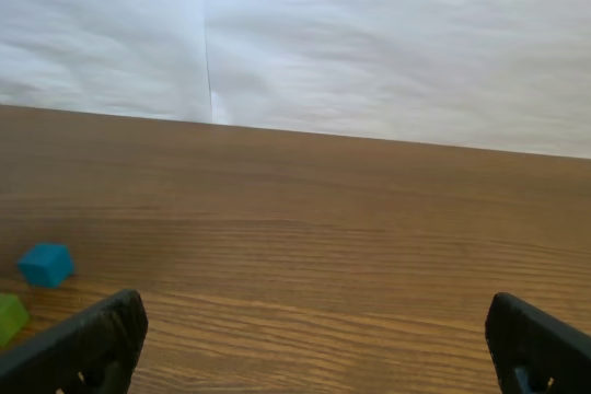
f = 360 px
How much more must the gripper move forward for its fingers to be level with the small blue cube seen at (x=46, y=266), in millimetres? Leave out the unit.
160
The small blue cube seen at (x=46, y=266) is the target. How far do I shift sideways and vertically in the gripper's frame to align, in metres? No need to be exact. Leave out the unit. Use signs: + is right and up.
-0.23, -0.12
